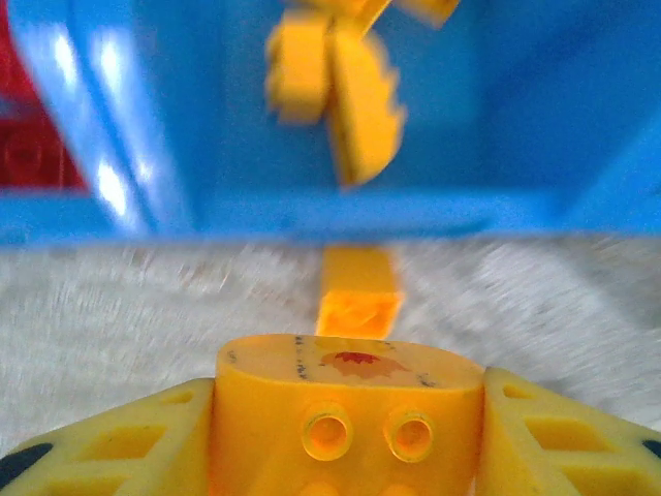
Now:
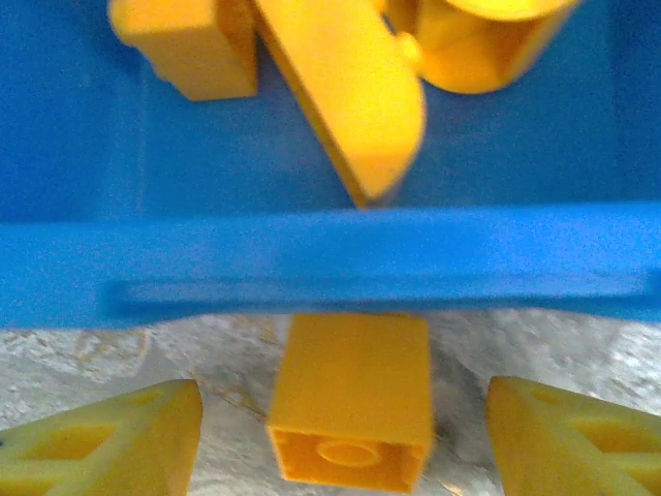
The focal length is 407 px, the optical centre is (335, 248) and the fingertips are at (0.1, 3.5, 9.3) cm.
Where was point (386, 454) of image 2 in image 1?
[378, 310]
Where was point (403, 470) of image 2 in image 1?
[383, 322]
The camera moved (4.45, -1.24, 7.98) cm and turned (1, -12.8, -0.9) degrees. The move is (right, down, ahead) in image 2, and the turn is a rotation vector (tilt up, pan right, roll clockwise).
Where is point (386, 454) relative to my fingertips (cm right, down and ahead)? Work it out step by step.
In image 1: (378, 310)
Lens distortion: small
Without the rotation = (378, 310) rotated by (-1, 12.8, 0.9) degrees = (473, 322)
Parallax in y = 322 - 454 = -132 px
Pixels from centre = 322 - 248 = 74 px
Depth = (focal length · move down - pixels from centre · move ahead) / parallax = (407 · (-1.24) - 74 · 7.98) / (-132) = (-504.68 - 590.52) / (-132) = -1095.2 / (-132) = 8.3 cm
Right of the camera = (x - centre x) · depth / focal length = (386 - 335) · 8.3 / 407 = 1.0 cm
Down from the camera = (y - centre y) · depth / focal length = (454 - 248) · 8.3 / 407 = 4.2 cm
From the fingertips = (right, down, depth) - fingertips = (1.0, 4.2, 8.3) - (0.1, 3.5, 9.3) = (0.9, 0.7, -1.0) cm
Would closing now pinch that exact spot? yes
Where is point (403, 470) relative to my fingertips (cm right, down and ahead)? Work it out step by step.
In image 1: (383, 322)
Lens distortion: small
Without the rotation = (383, 322) rotated by (-1, 12.8, 0.9) degrees = (478, 335)
Parallax in y = 335 - 470 = -135 px
Pixels from centre = 335 - 248 = 87 px
Depth = (focal length · move down - pixels from centre · move ahead) / parallax = (407 · (-1.24) - 87 · 7.98) / (-135) = (-504.68 - 694.26) / (-135) = -1198.94 / (-135) = 8.9 cm
Right of the camera = (x - centre x) · depth / focal length = (403 - 335) · 8.9 / 407 = 1.5 cm
Down from the camera = (y - centre y) · depth / focal length = (470 - 248) · 8.9 / 407 = 4.9 cm
From the fingertips = (right, down, depth) - fingertips = (1.5, 4.9, 8.9) - (0.1, 3.5, 9.3) = (1.4, 1.4, -0.4) cm
Would closing now pinch that exact spot? maybe
